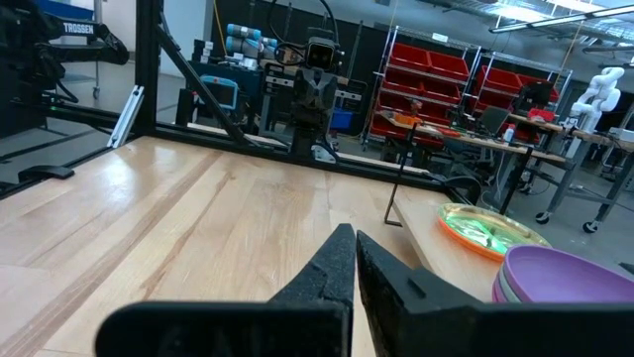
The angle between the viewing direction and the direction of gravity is 70°.
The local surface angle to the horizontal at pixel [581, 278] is 47°.
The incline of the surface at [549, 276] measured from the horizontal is 39°.
